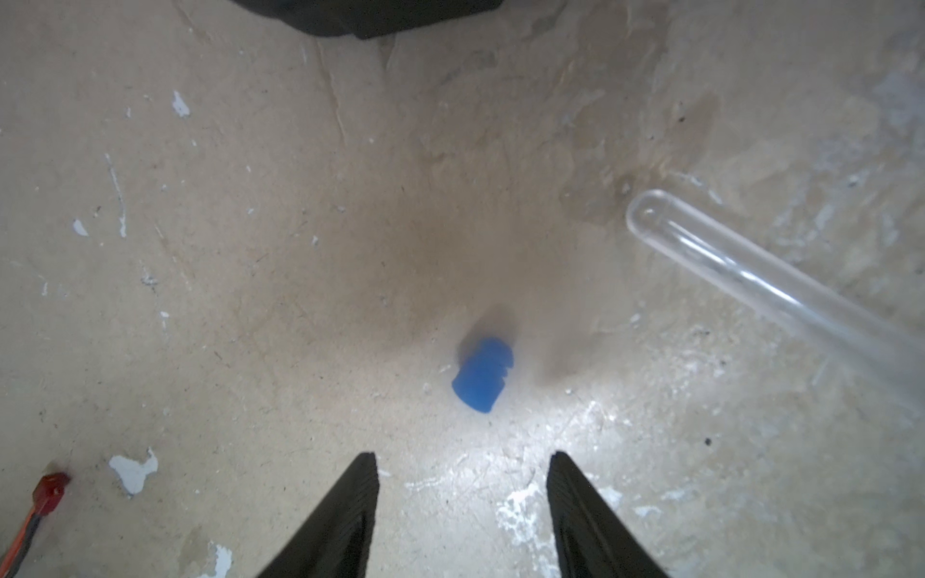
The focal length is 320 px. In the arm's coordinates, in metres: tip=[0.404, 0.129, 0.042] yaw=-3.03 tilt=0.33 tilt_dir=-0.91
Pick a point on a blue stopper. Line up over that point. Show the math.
Blue stopper: at (482, 373)
Going straight down, the gripper lands at: (476, 415)
Error right in the image ≈ 0.004 m
Error up in the image ≈ 0.023 m
Image right, in the arm's axes = (cos(yaw), sin(yaw)) = (cos(-3.03), sin(-3.03)) = (-0.994, -0.111)
Image up, in the arm's axes = (-sin(yaw), cos(yaw)) = (0.111, -0.994)
Move = error right × image right + error up × image up = 0.004 × (-0.994, -0.111) + 0.023 × (0.111, -0.994) = (-0.001, -0.023) m
Target = tip + move = (0.404, 0.129) + (-0.001, -0.023) = (0.403, 0.106) m
Length of the move = √((-0.001)² + (-0.023)²) = 0.023 m
Already lined up (within 0.02 m)? 0.023 ≥ 0.02, so no
